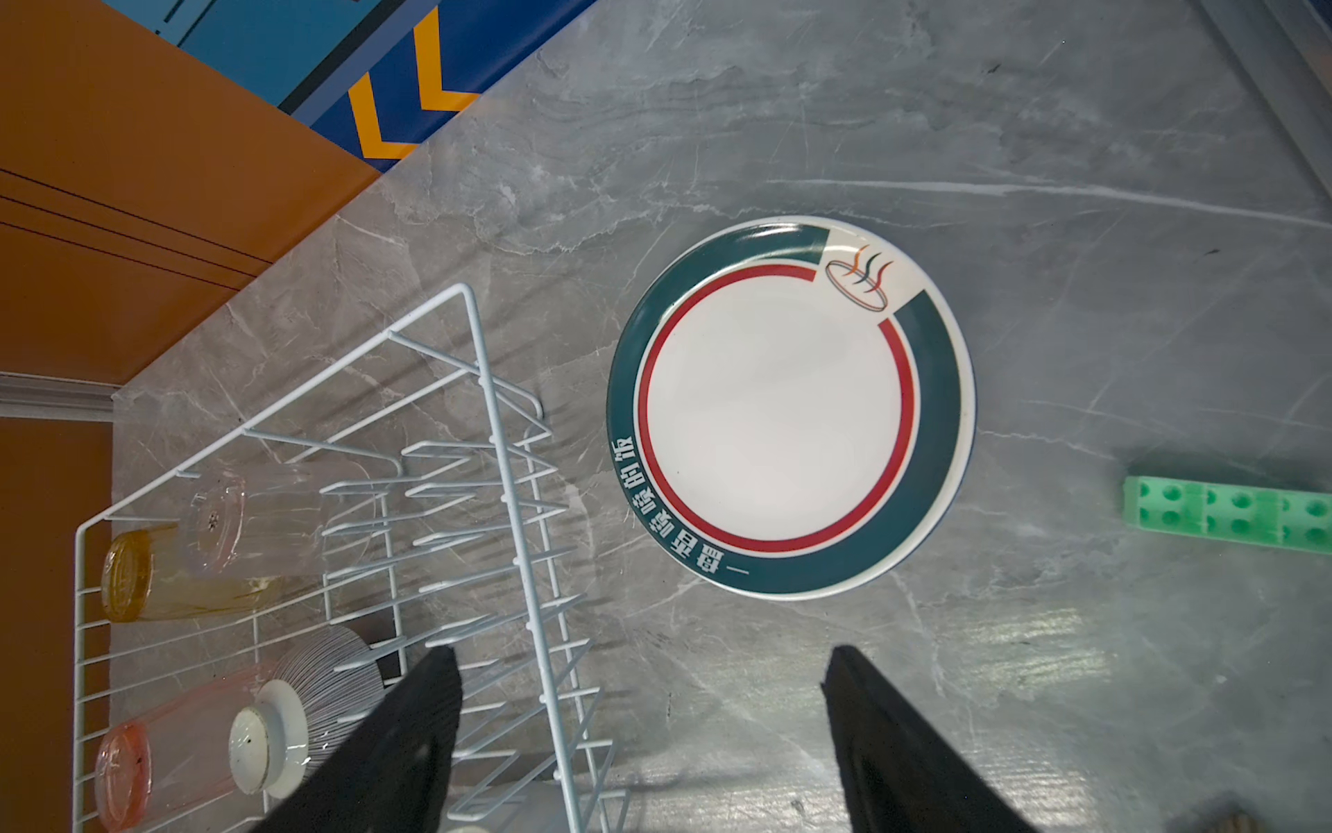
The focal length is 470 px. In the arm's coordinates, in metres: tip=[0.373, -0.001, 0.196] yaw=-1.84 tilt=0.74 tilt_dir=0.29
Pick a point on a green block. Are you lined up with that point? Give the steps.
Green block: at (1181, 507)
Going straight down, the gripper lands at: (780, 553)
Gap right in the picture ~ 0.154 m
Gap up in the picture ~ 0.024 m
Picture right, in the arm's axes = (cos(yaw), sin(yaw)) = (cos(-1.84), sin(-1.84)) = (-0.266, -0.964)
Picture up, in the arm's axes = (-sin(yaw), cos(yaw)) = (0.964, -0.266)
Move = gap right * picture right + gap up * picture up = 0.154 * (-0.266, -0.964) + 0.024 * (0.964, -0.266) = (-0.018, -0.155) m
Target = tip + move = (0.373, -0.001) + (-0.018, -0.155) = (0.355, -0.156) m
Distance to move = sqrt((-0.018)**2 + (-0.155)**2) = 0.156 m
Lined up (within 0.02 m)? 0.156 >= 0.02, so no
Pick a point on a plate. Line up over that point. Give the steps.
Plate: at (793, 394)
Going straight down, the gripper lands at: (780, 553)
Gap right in the picture ~ 0.008 m
Gap up in the picture ~ 0.076 m
Picture right, in the arm's axes = (cos(yaw), sin(yaw)) = (cos(-1.84), sin(-1.84)) = (-0.266, -0.964)
Picture up, in the arm's axes = (-sin(yaw), cos(yaw)) = (0.964, -0.266)
Move = gap right * picture right + gap up * picture up = 0.008 * (-0.266, -0.964) + 0.076 * (0.964, -0.266) = (0.071, -0.028) m
Target = tip + move = (0.373, -0.001) + (0.071, -0.028) = (0.444, -0.029) m
Distance to move = sqrt(0.071**2 + (-0.028)**2) = 0.076 m
Already lined up (within 0.02 m)? 0.076 >= 0.02, so no
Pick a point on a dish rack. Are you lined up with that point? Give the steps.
Dish rack: at (460, 577)
Going straight down, the gripper lands at: (780, 553)
Gap right in the picture ~ -0.233 m
Gap up in the picture ~ -0.033 m
Picture right, in the arm's axes = (cos(yaw), sin(yaw)) = (cos(-1.84), sin(-1.84)) = (-0.266, -0.964)
Picture up, in the arm's axes = (-sin(yaw), cos(yaw)) = (0.964, -0.266)
Move = gap right * picture right + gap up * picture up = -0.233 * (-0.266, -0.964) + (-0.033) * (0.964, -0.266) = (0.030, 0.233) m
Target = tip + move = (0.373, -0.001) + (0.030, 0.233) = (0.403, 0.232) m
Distance to move = sqrt(0.030**2 + 0.233**2) = 0.235 m
Lined up (within 0.02 m)? 0.235 >= 0.02, so no
